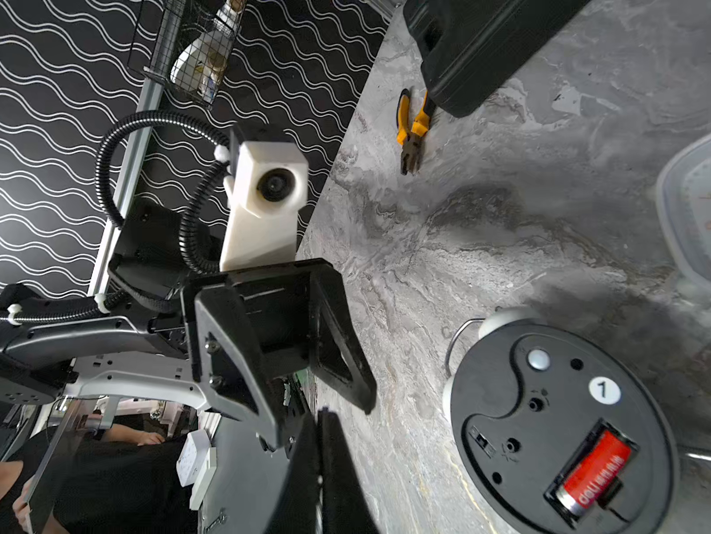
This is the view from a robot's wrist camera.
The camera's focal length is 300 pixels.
Operator: Okay, and how long is the red battery? Answer in m.
Robot: 0.048 meters
